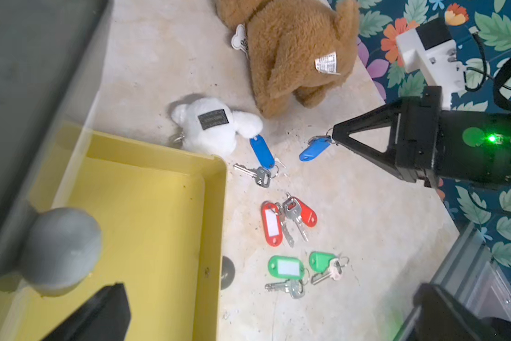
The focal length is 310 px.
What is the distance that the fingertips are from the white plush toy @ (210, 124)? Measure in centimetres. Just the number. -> 26.6
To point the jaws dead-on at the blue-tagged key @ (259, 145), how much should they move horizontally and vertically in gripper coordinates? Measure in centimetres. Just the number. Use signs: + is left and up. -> [2.4, -12.2]
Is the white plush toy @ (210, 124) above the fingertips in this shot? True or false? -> true
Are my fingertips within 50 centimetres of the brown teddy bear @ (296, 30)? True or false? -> true
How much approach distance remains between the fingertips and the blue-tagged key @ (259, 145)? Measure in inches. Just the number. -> 11.7
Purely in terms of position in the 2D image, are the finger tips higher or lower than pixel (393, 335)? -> higher
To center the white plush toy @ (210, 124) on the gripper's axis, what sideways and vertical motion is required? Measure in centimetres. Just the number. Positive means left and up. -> [7.5, -6.7]
